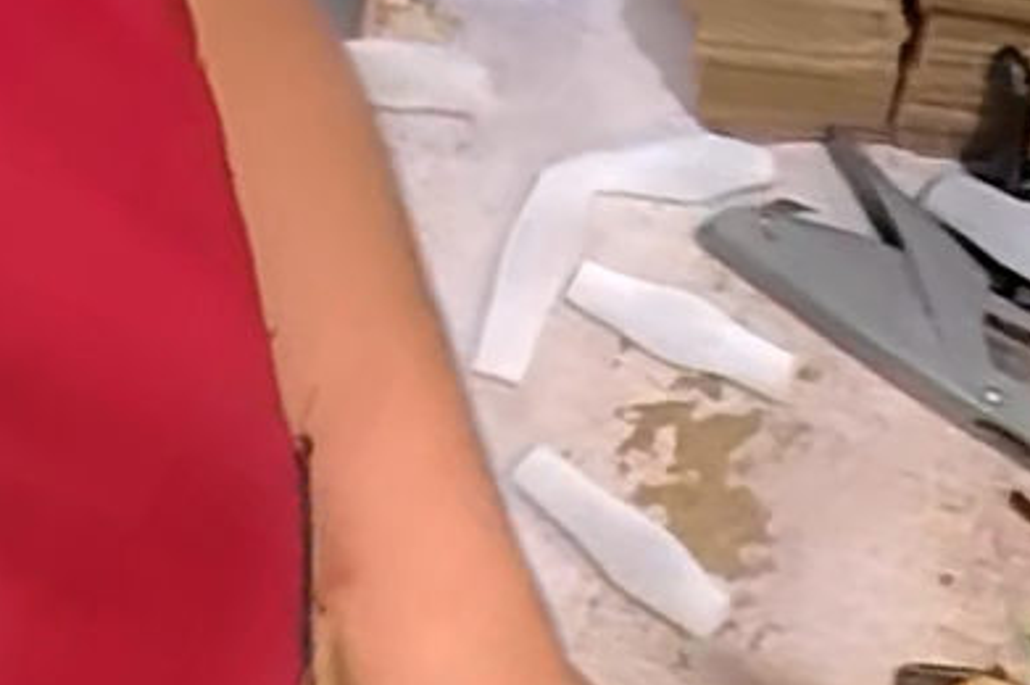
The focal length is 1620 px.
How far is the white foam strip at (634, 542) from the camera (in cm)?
57.7
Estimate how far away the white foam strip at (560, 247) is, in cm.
64.8
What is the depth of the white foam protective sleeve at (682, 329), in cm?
62.4
